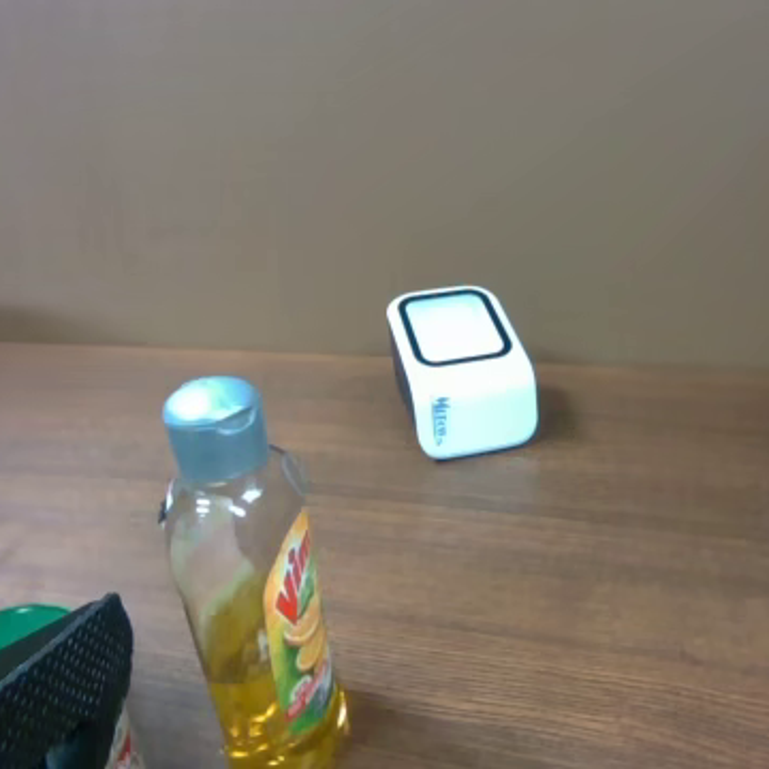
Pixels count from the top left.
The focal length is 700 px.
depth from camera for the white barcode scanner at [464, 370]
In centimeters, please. approx. 48.3 cm
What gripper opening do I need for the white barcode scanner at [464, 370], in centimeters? approx. 9.4 cm
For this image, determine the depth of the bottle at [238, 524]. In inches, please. approx. 8.9 in
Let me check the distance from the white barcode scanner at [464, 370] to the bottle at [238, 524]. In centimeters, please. approx. 27.2 cm
